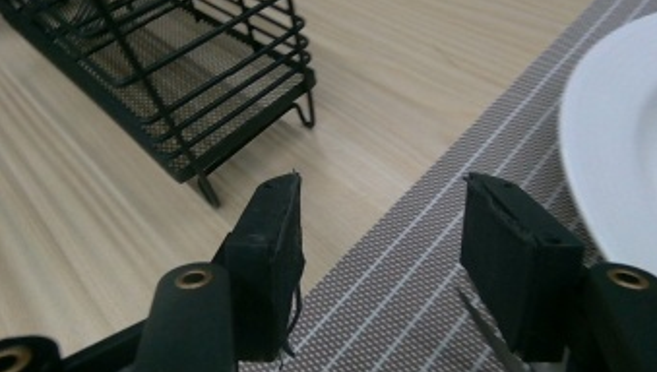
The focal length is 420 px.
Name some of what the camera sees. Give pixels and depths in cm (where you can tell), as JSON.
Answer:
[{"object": "slim silver utensil", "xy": [508, 357]}, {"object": "caddy", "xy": [157, 62]}, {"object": "placemat", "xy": [402, 314], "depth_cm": 15.7}]

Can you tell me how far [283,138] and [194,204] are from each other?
2.16 inches

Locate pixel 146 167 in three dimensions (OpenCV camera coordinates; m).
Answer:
(-0.092, -0.009, 0.216)

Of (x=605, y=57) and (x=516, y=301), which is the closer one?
(x=516, y=301)

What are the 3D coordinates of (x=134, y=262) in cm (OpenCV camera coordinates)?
(-8.3, 3.3, 18.4)

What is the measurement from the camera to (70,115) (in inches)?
9.74

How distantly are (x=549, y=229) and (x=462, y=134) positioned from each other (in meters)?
0.140

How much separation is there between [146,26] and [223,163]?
14.8 centimetres

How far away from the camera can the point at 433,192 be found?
0.613ft

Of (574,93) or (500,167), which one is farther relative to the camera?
(500,167)

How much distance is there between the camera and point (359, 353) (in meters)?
0.150

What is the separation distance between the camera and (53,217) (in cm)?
20.4

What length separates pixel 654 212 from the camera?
0.453 ft

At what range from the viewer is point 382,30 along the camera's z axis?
0.266 m

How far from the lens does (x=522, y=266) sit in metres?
0.073

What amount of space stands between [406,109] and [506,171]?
6.2 centimetres

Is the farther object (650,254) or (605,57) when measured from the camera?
(605,57)

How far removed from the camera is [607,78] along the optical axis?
0.558 ft
